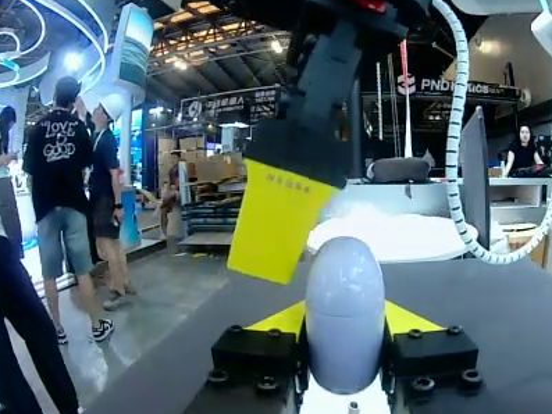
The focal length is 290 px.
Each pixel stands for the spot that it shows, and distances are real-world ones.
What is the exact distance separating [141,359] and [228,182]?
9.822ft

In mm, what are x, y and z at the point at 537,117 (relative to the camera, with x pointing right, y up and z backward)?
(4136, 1462, -3154)

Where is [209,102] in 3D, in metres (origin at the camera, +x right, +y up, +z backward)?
(-1.365, 1.979, -5.340)

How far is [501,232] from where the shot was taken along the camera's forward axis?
0.93 m

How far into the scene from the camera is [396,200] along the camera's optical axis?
1.30 meters

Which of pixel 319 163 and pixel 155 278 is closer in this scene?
pixel 319 163

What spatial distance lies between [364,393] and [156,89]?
6.64 m

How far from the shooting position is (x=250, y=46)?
5076 mm

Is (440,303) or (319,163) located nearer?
(319,163)

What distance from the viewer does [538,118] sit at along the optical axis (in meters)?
3.14

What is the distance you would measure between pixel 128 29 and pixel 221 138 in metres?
2.74

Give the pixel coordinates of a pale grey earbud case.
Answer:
[345,313]

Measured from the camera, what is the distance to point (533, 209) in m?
1.73

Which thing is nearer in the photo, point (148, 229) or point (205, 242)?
point (205, 242)

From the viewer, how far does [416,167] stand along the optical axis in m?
1.21

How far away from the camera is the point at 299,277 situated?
0.59 meters

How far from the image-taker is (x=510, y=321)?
28.9 cm

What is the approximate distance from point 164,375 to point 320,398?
0.18 m
